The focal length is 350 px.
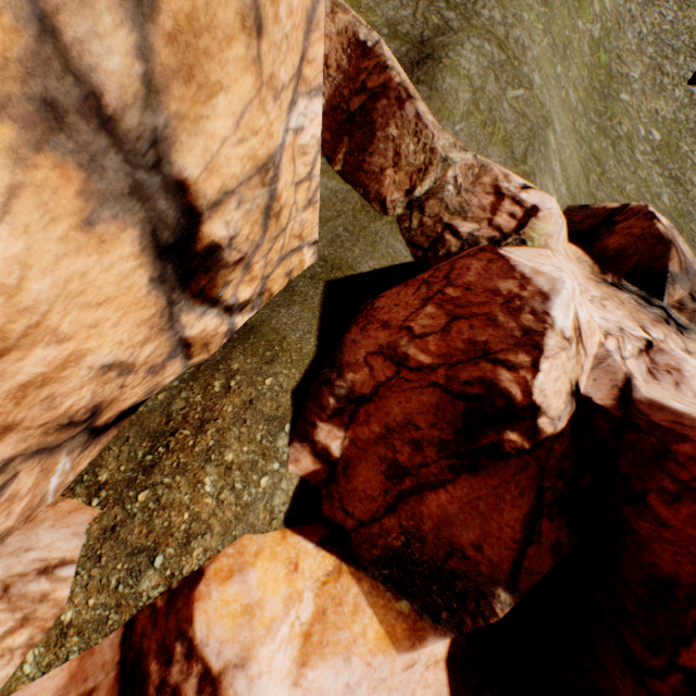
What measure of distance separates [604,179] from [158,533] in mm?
25693

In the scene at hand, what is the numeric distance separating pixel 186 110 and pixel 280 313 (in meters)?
5.77

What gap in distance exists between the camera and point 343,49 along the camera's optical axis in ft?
41.8

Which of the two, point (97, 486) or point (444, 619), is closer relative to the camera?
point (444, 619)

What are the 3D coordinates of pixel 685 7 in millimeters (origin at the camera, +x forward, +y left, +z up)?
(33125, -32142, 32452)

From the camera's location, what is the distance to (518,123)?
14.9m

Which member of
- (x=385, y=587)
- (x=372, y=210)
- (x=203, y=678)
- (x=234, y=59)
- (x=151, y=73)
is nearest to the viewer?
(x=151, y=73)

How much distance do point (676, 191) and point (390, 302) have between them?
84.7ft

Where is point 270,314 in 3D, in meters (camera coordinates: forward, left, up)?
(9.20, 2.05, 0.88)

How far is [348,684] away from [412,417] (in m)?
4.42

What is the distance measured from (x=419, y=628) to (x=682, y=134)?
3719 centimetres

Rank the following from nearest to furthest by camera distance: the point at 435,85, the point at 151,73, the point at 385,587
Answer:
the point at 151,73
the point at 385,587
the point at 435,85

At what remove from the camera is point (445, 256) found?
11.1 metres

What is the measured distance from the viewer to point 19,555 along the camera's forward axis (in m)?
5.54

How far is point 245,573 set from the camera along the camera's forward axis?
607 cm

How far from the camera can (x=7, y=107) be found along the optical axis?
2.41 metres

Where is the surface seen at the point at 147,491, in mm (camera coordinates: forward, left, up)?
(6586, 3797, -2706)

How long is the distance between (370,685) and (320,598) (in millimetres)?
1397

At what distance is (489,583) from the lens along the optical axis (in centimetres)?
598

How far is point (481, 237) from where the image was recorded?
431 inches

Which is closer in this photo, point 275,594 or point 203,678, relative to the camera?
point 203,678

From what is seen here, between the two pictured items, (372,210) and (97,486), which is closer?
(97,486)

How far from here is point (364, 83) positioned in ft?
40.3
